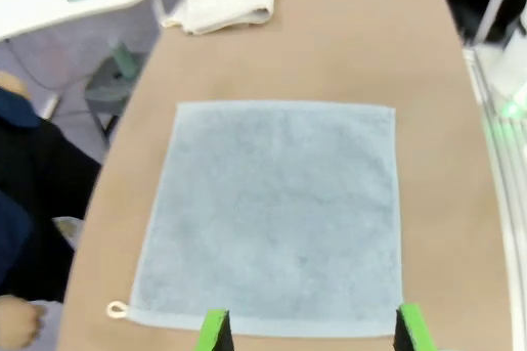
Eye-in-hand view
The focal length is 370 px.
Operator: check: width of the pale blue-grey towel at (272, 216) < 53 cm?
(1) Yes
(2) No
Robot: 1
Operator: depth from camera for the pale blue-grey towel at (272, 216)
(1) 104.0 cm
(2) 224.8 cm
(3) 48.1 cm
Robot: 3
